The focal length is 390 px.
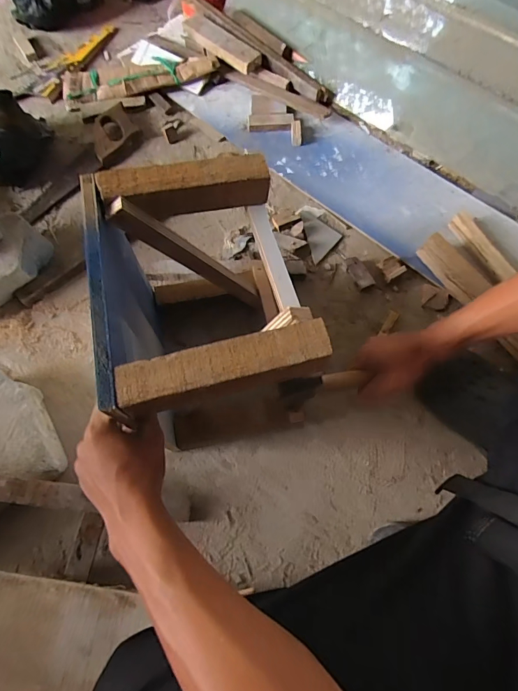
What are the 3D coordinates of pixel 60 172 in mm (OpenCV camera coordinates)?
(-409, -356, 803)

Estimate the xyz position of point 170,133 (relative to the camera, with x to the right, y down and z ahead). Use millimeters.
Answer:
(-192, -461, 849)

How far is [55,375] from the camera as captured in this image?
2.146 ft

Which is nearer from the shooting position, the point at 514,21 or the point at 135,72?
the point at 514,21

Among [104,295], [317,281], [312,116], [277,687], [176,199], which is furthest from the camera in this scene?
[312,116]

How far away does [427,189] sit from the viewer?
0.781 metres

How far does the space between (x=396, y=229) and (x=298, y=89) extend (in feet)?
1.315

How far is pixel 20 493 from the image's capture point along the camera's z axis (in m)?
0.509

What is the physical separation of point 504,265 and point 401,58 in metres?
0.484

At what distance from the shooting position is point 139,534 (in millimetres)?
302

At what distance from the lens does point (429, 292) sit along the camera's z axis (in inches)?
28.02

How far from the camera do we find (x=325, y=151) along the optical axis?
0.835 metres

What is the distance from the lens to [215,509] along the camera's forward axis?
0.579 m

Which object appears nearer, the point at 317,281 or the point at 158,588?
the point at 158,588

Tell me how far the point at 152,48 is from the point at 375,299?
0.786 m

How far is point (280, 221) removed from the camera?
75.4 cm

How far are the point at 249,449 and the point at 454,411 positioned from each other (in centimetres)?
31.9

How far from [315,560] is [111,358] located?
1.344 ft

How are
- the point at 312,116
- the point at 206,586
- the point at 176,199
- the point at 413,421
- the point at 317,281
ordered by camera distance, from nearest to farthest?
the point at 206,586, the point at 176,199, the point at 413,421, the point at 317,281, the point at 312,116

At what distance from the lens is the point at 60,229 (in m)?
0.773

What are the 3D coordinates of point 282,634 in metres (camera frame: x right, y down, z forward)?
(0.015, 0.190, 0.256)

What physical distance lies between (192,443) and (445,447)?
0.395 m

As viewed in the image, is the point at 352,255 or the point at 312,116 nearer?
the point at 352,255
